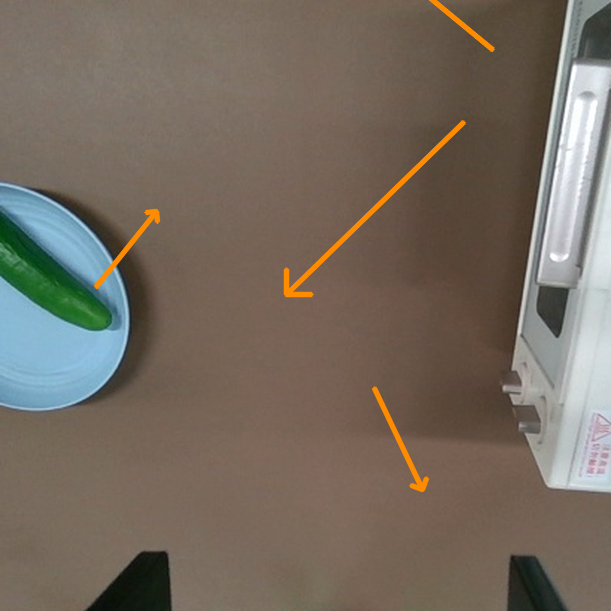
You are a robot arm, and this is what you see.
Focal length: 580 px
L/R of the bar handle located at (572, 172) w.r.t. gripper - Right.
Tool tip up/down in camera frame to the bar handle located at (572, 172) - Up.
